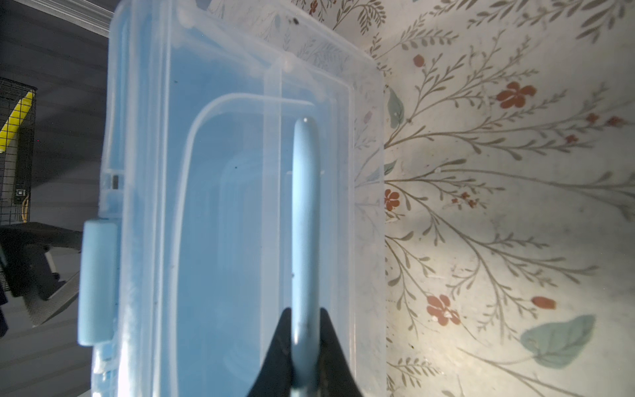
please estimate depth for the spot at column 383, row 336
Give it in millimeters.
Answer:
Roughly 171 mm from the viewpoint.
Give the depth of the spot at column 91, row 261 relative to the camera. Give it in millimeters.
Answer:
Somewhere near 97 mm.
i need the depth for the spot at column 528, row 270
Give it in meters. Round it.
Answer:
Maybe 0.12 m.
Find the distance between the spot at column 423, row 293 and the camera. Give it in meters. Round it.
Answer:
Maybe 0.15 m.
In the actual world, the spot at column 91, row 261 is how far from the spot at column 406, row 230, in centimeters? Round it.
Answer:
roughly 18 cm
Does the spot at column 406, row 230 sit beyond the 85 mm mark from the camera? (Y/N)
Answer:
Y
